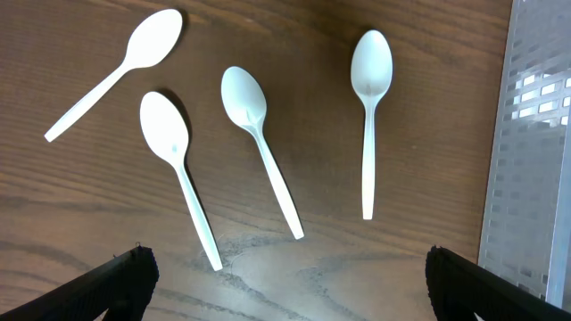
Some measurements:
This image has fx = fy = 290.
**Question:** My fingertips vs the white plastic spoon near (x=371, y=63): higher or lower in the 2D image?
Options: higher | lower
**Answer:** lower

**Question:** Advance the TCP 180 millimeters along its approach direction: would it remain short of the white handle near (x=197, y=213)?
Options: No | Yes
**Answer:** No

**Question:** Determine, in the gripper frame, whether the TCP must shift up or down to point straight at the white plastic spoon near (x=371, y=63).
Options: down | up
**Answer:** up

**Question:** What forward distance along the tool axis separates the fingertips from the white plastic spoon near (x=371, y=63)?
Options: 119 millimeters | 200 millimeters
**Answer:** 200 millimeters

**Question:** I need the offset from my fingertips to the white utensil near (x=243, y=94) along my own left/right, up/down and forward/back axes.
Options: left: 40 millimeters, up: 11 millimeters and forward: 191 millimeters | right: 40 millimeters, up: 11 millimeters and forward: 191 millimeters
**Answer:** left: 40 millimeters, up: 11 millimeters and forward: 191 millimeters

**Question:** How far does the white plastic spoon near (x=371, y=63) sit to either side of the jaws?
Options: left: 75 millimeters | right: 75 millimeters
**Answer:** right: 75 millimeters

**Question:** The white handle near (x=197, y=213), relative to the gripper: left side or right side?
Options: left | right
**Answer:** left

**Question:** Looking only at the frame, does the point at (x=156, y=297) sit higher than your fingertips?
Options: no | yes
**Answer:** no

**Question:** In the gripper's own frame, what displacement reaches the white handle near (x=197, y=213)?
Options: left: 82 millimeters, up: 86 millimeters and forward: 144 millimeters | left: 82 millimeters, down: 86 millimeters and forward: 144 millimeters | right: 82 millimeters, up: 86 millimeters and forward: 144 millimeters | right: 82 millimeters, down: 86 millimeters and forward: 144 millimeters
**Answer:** left: 82 millimeters, down: 86 millimeters and forward: 144 millimeters

